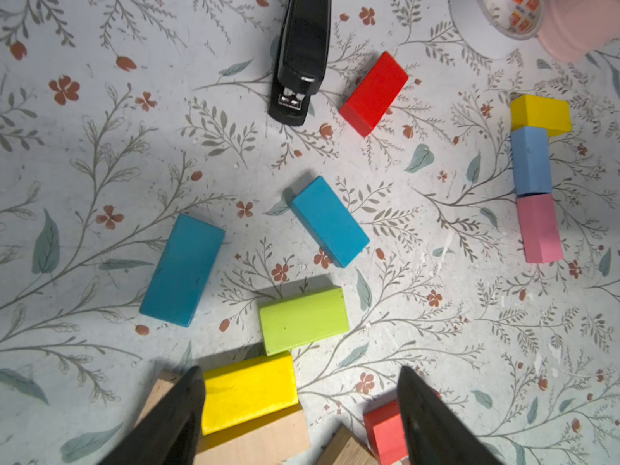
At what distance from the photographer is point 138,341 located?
0.158m

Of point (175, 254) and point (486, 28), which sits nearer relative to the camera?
point (175, 254)

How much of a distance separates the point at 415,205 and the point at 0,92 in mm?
291

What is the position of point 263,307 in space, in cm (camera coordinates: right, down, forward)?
(-3.1, 4.6, 17.0)

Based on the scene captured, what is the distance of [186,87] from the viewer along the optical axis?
0.178 m

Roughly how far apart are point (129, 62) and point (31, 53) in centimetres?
5.2

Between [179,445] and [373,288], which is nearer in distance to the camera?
[179,445]

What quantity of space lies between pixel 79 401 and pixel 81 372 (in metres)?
0.015

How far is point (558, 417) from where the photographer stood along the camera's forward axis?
0.260m

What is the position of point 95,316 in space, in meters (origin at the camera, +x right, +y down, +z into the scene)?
(-0.130, 0.047, 0.152)

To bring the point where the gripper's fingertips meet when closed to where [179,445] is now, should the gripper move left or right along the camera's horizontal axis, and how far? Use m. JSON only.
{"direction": "left", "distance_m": 0.037}

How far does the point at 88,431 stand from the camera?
0.146 metres

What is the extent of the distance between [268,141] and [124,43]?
110mm

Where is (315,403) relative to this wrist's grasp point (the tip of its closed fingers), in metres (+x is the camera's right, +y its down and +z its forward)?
(0.007, 0.066, 0.094)

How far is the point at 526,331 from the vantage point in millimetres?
256

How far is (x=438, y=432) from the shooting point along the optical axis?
2.71 inches

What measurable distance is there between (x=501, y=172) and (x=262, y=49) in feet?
0.806

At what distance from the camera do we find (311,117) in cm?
20.5

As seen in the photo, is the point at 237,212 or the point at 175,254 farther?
the point at 237,212

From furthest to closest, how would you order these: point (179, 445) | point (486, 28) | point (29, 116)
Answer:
point (486, 28), point (29, 116), point (179, 445)

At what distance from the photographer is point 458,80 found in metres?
0.256

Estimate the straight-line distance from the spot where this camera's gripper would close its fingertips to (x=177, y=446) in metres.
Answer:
0.042

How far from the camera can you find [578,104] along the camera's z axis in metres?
0.309

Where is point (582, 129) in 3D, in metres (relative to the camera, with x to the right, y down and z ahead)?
(0.307, -0.109, 0.307)

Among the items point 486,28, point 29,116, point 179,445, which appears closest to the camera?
point 179,445

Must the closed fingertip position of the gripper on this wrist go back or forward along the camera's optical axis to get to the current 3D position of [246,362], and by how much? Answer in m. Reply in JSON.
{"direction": "forward", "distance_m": 0.073}

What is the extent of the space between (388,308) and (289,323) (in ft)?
0.285
